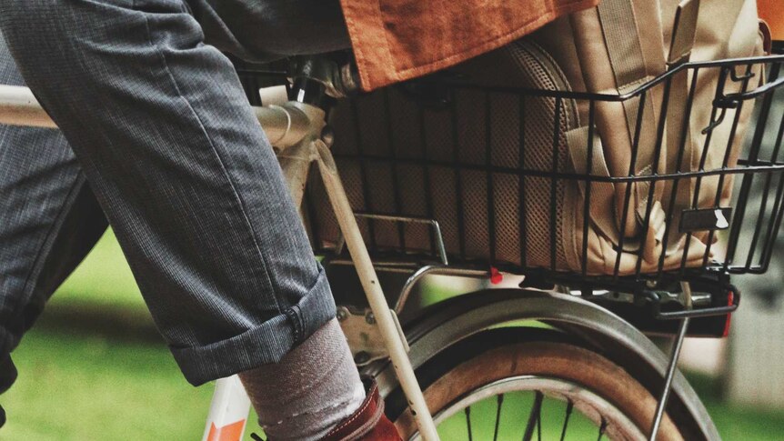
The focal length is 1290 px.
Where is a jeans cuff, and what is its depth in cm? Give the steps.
Pixel: (259, 338)
Edges: (185, 376), (334, 302)
Span in the image = sqrt((334 - 185)^2 + (376 - 302)^2) = 166 px
Physical span ≈ 17.5 cm
Distance from the camera = focal length * physical span / span in the image = 1290 * 17.5 / 166 = 136.0 cm
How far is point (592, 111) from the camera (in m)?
1.666
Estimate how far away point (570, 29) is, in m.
1.694
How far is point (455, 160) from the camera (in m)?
1.786
